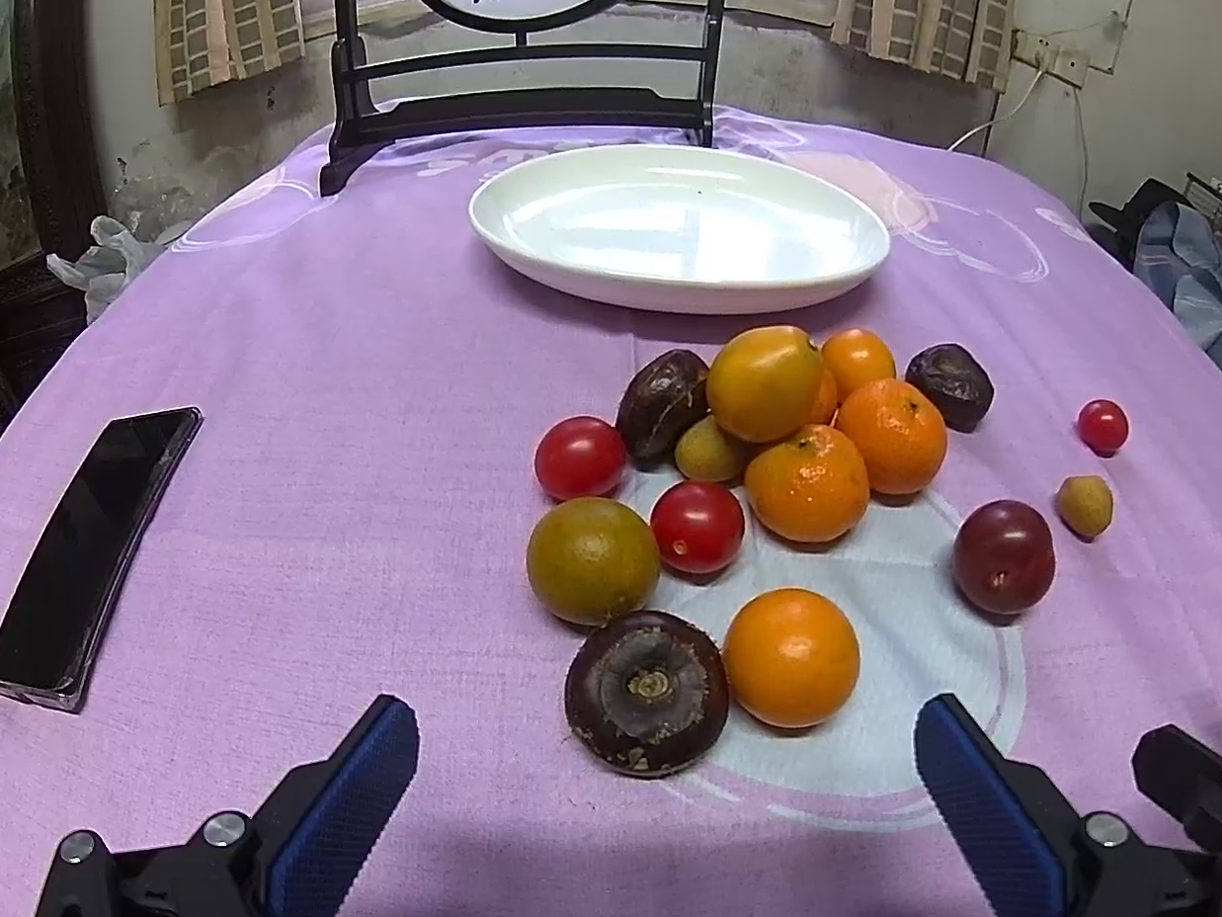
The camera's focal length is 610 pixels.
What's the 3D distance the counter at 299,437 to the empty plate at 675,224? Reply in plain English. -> About 26.8 cm.
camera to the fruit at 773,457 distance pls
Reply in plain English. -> Looks like 20.0 cm.
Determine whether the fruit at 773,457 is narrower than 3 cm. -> No.
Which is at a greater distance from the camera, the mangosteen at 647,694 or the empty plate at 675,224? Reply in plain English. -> The farther one is the empty plate.
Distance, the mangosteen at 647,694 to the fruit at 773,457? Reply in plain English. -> Just about 9.3 cm.
